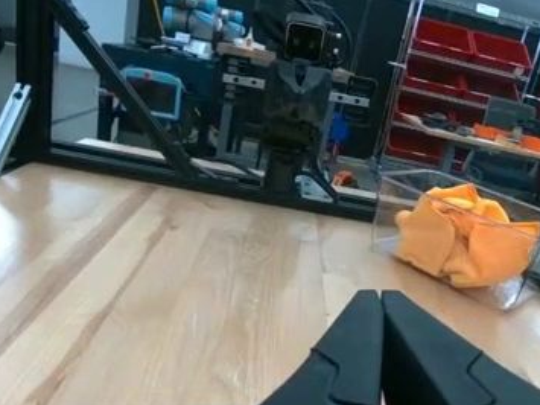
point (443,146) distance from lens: 12 feet.
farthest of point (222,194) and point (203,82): Point (203,82).
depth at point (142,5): 12 feet.
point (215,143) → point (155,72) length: 2 feet.
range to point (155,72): 9 feet.
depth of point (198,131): 10 feet.
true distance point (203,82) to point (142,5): 5 feet.
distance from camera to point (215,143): 10 feet.
